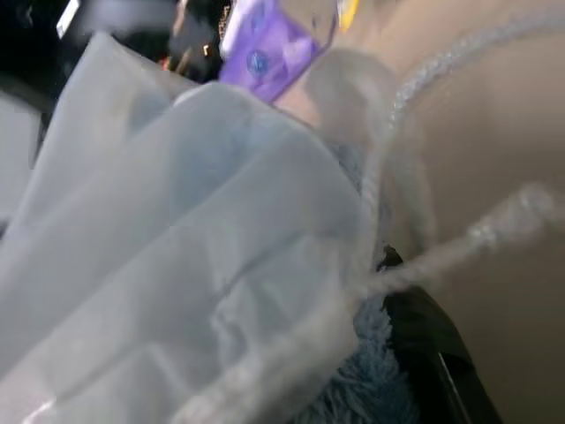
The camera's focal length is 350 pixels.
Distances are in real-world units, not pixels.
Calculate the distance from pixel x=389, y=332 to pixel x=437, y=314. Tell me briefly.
The distance is about 1cm.

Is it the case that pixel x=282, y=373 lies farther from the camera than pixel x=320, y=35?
No

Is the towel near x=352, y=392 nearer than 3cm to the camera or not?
No

